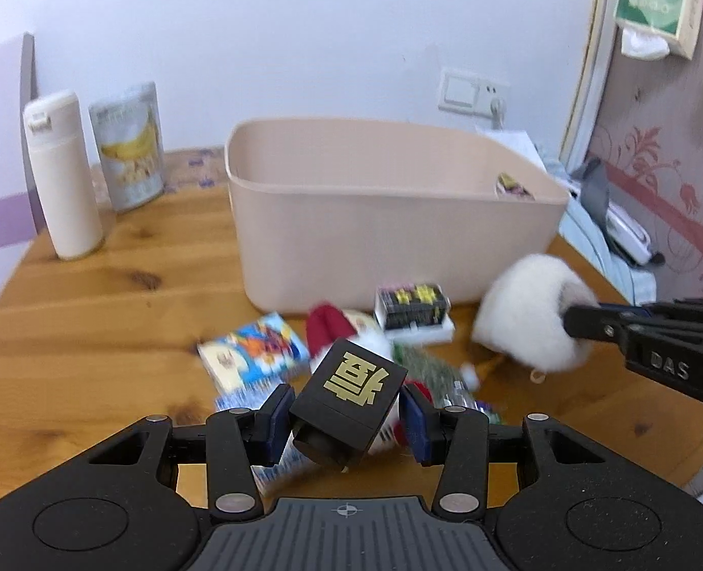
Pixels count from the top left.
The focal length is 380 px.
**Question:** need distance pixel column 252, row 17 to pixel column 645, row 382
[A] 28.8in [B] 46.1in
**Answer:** A

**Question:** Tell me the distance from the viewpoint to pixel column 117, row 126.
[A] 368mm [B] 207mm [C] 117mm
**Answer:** A

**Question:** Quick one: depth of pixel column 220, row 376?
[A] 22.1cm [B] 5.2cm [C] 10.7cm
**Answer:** A

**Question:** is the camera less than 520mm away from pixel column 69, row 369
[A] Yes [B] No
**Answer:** A

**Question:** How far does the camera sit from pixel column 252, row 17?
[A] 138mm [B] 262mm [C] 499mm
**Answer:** C

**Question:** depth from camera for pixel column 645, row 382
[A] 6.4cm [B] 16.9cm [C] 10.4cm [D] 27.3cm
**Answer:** D

